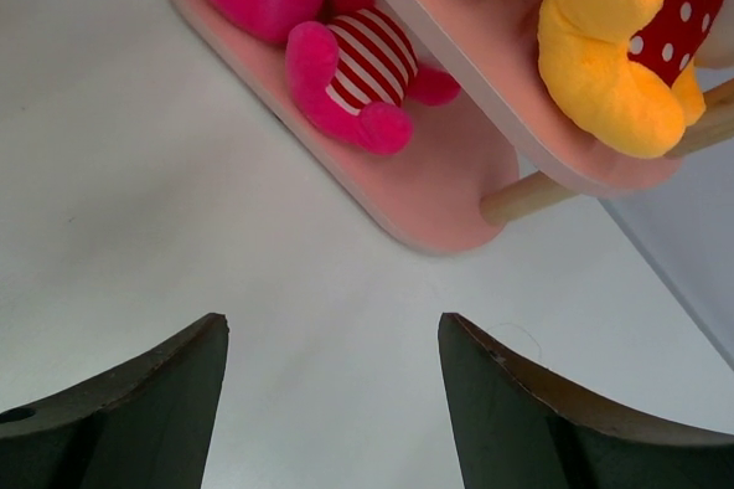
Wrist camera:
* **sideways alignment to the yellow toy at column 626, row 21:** Right: 4.8 inches
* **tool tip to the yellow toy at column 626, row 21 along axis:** 4.8 inches
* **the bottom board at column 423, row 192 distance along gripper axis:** 9.1 inches
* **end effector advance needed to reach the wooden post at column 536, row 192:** 8.0 inches
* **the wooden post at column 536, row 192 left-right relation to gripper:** Right
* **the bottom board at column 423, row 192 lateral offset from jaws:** Right: 2.9 inches
